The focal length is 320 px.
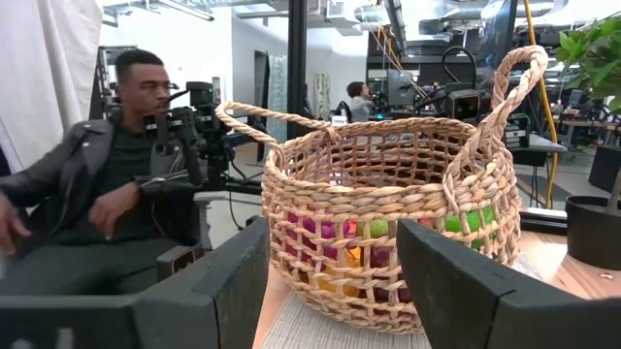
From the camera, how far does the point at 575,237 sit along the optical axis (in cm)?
53.9

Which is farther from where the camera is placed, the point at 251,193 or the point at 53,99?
the point at 53,99

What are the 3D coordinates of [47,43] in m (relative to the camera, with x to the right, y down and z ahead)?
(-1.532, -0.787, 1.822)

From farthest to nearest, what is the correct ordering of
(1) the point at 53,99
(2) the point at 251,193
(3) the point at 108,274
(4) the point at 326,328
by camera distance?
(1) the point at 53,99 → (2) the point at 251,193 → (3) the point at 108,274 → (4) the point at 326,328

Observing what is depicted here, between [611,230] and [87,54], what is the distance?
2.736m

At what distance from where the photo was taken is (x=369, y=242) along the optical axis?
0.267m

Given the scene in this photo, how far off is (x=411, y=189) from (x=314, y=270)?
0.385 feet

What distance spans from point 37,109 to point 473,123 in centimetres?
221.7

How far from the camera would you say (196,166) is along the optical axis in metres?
0.770

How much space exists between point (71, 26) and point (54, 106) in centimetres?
57.7

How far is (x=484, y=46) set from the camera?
112.7 centimetres

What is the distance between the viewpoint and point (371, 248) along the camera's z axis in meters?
0.274

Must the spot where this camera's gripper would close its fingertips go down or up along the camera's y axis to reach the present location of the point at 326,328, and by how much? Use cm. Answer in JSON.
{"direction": "down", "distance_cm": 15.6}

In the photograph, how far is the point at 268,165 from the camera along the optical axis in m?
0.357

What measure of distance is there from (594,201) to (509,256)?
444 millimetres

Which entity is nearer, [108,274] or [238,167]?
[108,274]

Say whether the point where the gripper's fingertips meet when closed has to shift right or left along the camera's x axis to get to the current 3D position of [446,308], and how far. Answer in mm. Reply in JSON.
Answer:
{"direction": "right", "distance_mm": 23}

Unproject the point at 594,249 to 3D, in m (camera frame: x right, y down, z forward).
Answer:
(0.478, 0.121, 0.518)

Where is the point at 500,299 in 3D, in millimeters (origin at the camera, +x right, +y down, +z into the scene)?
(36, 23, 58)

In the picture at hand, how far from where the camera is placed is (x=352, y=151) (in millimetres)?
490

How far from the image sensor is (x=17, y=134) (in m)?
1.697

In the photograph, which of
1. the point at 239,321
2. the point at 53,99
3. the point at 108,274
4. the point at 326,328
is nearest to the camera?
the point at 239,321

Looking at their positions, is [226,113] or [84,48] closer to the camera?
[226,113]

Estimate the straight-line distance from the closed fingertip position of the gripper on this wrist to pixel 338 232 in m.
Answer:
0.170

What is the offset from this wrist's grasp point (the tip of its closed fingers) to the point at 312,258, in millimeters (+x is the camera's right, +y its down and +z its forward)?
(-6, 57, 183)

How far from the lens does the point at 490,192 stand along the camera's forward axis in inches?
10.96

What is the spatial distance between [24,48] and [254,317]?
2.348m
